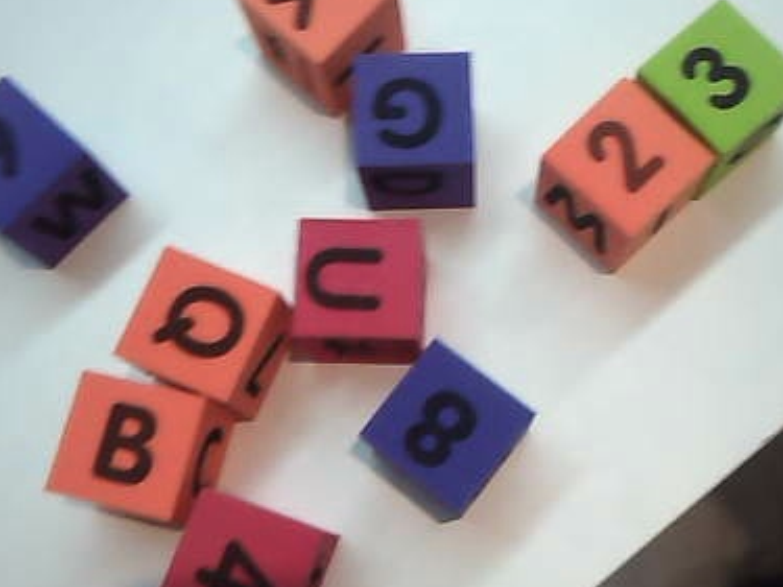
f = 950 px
(1) To push the orange block near column 322, row 7 toward the green block near column 729, row 84, should I put my hand on the right or left side of the orange block near column 322, row 7, as seen from the camera?
a) right
b) left
Solution: b)
(2) Turning the camera which way, right or left, would fail to move the purple cube near column 5, row 157 toward the centre of the frame?
a) left
b) right
Solution: b)
(3) If a robot that mixes up left and right were told to grab the one on the right in this view, which of the orange block near column 322, row 7 or the orange foam cube near column 140, row 445 would it grab?
a) the orange foam cube
b) the orange block
Solution: a)
(4) If this photo were flipped upside down, would the purple cube near column 5, row 157 appear below the orange block near column 322, row 7?
a) no
b) yes
Solution: a)
(5) Sliding the camera sideways to centre the orange foam cube near column 140, row 445, which way should it move, left or right?
a) right
b) left
Solution: b)
(6) Choose true or false: the purple cube near column 5, row 157 is to the right of the green block near column 729, row 84.
a) true
b) false
Solution: b)
